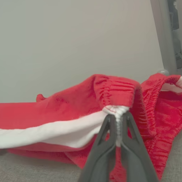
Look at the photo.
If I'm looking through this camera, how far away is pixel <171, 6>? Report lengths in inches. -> 14.5 in.
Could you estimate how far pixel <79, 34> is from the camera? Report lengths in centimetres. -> 51.5 cm.
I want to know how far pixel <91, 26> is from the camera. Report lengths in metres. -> 0.481 m.
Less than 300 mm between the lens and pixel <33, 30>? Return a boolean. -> False
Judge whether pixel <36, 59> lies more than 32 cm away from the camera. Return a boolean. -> True
